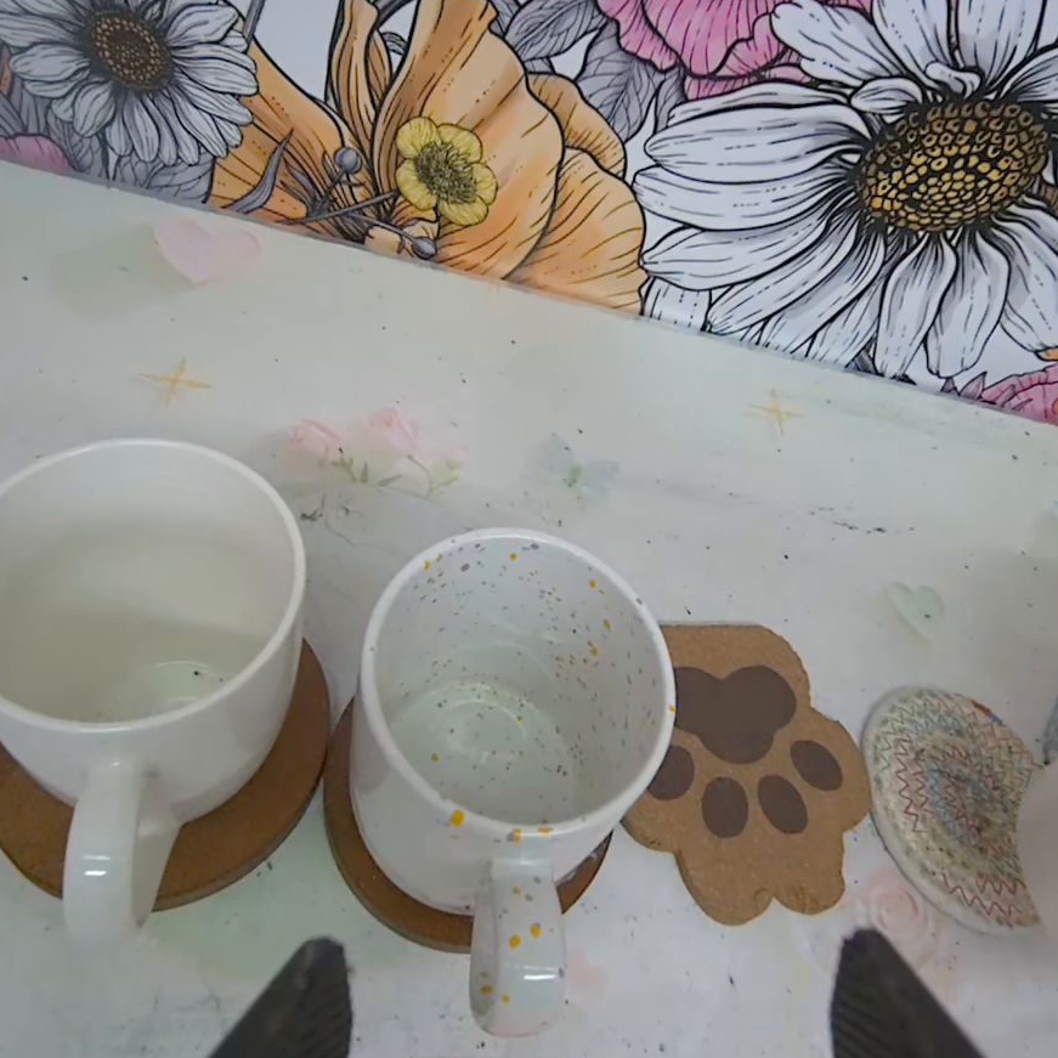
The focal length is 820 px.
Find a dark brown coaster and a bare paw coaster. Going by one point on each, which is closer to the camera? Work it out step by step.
Dark brown coaster: pixel (203, 865), depth ~ 26.4 cm
Bare paw coaster: pixel (747, 778), depth ~ 34.4 cm
Comparison: 26.4 < 34.4
Closer to the camera: dark brown coaster
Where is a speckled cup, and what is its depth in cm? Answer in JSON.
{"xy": [507, 725], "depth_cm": 31.0}
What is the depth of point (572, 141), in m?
0.460
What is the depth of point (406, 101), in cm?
44.5
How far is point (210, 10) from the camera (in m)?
0.413
